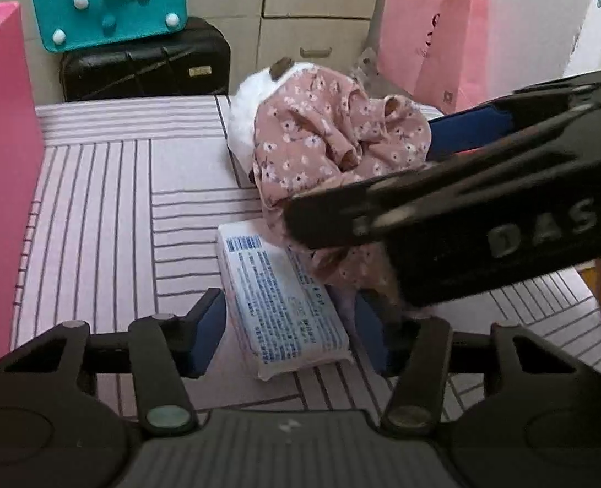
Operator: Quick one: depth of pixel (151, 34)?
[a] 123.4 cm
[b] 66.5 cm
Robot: [b] 66.5 cm
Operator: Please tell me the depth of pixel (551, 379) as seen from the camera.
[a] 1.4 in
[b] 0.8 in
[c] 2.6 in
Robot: [c] 2.6 in
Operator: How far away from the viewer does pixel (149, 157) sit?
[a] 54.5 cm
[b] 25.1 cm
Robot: [b] 25.1 cm
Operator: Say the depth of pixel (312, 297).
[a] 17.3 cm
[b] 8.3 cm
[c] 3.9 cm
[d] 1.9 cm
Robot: [a] 17.3 cm
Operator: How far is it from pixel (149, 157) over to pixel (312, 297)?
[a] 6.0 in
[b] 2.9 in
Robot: [a] 6.0 in
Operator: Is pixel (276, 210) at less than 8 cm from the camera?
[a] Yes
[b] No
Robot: [b] No
